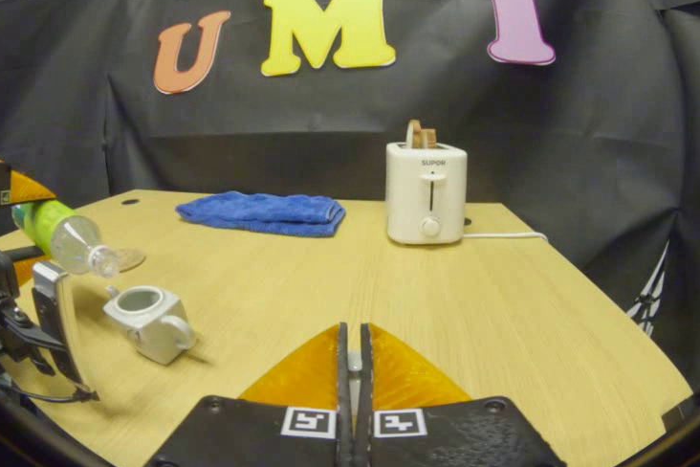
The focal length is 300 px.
The real-world width of the white toaster is close to 12.5 cm.
Between the white toaster and the blue cloth, the one that comes first in depth is the white toaster.
